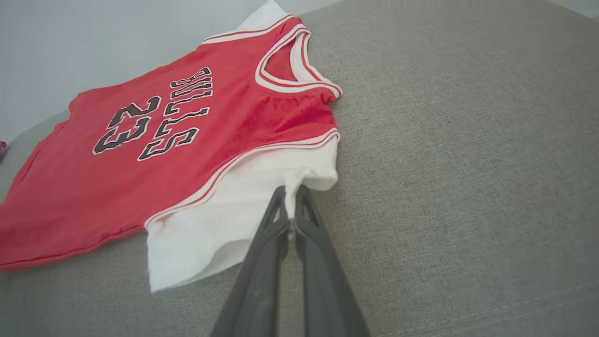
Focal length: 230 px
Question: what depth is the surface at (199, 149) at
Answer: 229 millimeters

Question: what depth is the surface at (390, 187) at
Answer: 165 millimeters

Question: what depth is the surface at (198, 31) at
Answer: 536 millimeters

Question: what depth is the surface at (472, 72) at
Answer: 200 millimeters

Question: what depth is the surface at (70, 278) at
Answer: 196 millimeters

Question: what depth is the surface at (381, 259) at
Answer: 147 millimeters

